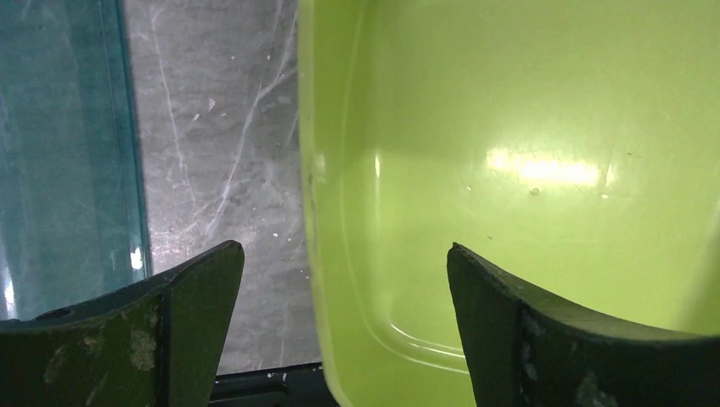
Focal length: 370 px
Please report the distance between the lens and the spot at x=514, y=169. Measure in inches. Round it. 10 in
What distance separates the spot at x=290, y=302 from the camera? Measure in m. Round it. 0.29 m
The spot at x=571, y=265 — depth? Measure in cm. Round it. 27 cm
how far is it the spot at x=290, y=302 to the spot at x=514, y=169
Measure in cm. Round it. 20 cm
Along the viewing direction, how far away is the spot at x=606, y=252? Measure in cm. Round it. 27 cm
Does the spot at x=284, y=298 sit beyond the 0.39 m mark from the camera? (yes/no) no
